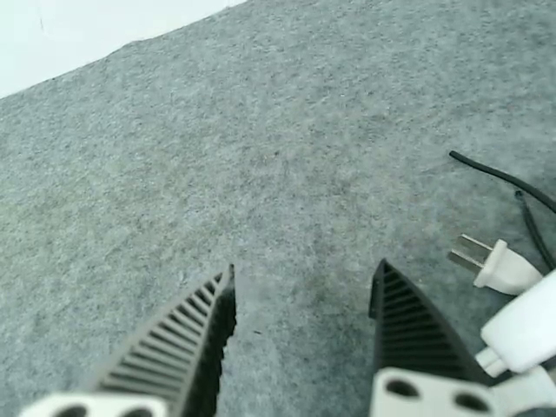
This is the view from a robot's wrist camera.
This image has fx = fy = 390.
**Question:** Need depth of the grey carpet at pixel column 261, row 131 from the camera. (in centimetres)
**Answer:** Approximately 24.2 cm

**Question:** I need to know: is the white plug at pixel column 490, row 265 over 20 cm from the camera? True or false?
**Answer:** False

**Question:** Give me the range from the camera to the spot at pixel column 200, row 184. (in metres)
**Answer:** Approximately 0.233 m

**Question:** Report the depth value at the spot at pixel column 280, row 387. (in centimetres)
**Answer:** Approximately 16.9 cm

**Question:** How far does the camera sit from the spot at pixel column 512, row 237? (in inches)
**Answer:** Approximately 6.9 in

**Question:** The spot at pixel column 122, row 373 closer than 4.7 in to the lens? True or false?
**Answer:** True

